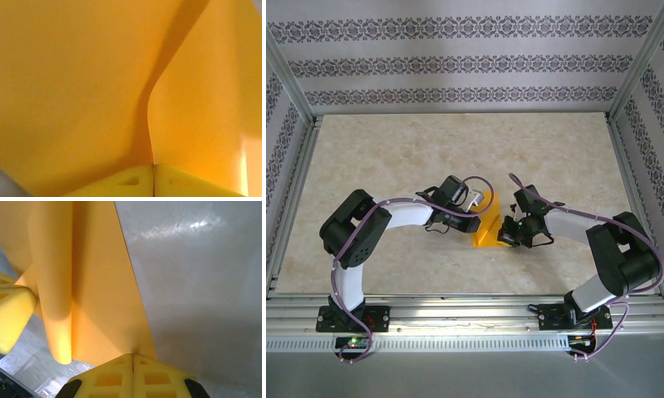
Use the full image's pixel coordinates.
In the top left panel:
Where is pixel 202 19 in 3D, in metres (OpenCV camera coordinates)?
(0.025, -0.027, 0.109)

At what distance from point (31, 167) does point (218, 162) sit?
59 millimetres

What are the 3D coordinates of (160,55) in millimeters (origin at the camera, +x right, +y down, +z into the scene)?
(9, -14, 103)

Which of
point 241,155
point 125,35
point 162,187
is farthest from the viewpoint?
point 241,155

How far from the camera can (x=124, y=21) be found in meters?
0.098

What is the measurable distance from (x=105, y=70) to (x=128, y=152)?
0.083ft

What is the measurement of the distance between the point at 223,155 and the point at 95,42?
0.187 feet

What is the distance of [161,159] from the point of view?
0.103 meters

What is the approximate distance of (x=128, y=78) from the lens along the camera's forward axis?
0.099m

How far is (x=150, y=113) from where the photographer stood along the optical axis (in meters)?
0.102

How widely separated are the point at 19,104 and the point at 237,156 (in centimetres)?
7.4

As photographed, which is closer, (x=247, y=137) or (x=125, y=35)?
(x=125, y=35)

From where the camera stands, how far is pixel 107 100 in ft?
0.319

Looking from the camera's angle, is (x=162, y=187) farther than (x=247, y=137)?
No

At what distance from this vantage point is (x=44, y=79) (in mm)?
89

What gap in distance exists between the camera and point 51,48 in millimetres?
89

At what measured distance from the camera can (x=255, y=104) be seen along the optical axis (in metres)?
0.123
